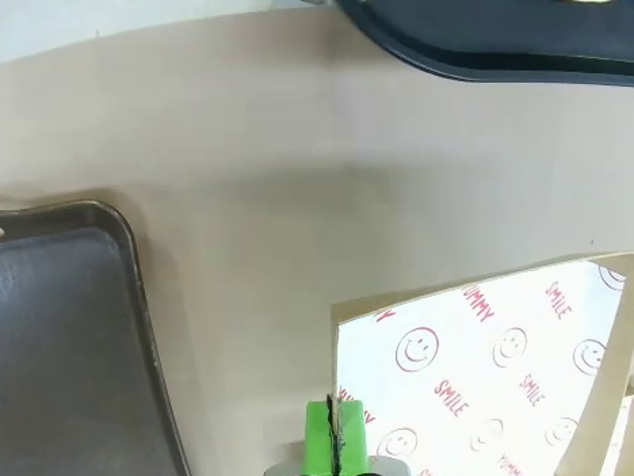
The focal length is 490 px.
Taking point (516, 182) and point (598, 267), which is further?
point (516, 182)

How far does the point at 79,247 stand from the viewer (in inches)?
12.03

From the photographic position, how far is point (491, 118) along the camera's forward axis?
331 millimetres

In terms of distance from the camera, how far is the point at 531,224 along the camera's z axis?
348mm

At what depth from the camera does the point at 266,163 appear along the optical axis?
317 mm

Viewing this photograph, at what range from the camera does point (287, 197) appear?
0.322m

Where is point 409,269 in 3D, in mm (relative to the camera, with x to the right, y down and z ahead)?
(65, 22, 342)

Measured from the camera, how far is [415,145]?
0.327 metres

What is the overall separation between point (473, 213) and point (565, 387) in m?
0.177

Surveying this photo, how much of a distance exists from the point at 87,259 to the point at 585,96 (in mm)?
386

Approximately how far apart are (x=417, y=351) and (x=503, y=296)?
0.119 ft

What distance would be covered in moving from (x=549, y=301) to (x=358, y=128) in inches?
7.42

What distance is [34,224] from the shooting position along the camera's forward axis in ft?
0.960

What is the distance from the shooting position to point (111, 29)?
288mm

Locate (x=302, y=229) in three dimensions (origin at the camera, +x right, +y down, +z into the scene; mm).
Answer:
(-10, -6, 327)

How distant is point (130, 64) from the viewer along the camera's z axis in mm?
294

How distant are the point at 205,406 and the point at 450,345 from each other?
0.236m

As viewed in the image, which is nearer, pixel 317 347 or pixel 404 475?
pixel 404 475

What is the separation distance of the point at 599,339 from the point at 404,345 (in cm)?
9.4

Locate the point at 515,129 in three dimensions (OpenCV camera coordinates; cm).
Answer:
(14.4, -8.1, 33.4)

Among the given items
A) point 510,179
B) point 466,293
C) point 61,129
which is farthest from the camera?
point 510,179

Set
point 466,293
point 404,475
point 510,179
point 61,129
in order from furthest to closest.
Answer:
point 510,179, point 61,129, point 466,293, point 404,475

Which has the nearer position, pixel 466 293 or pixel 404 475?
pixel 404 475
